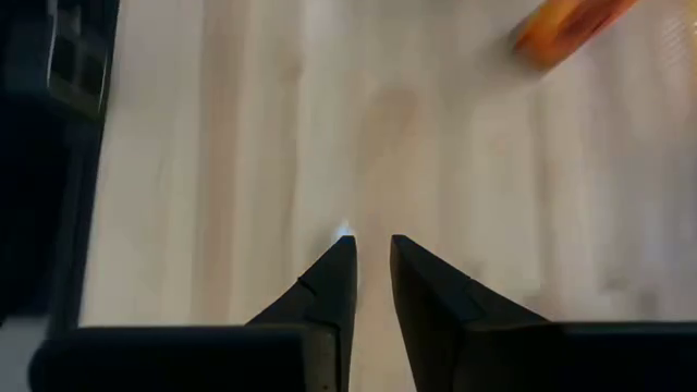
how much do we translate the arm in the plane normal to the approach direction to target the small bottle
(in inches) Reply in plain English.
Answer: The lateral and vertical move bringing the gripper in line with the small bottle is 5.1 inches to the right and 3.2 inches up.
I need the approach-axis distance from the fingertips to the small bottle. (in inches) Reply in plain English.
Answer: The approach-axis offset between the TCP and the small bottle is 6.1 inches.
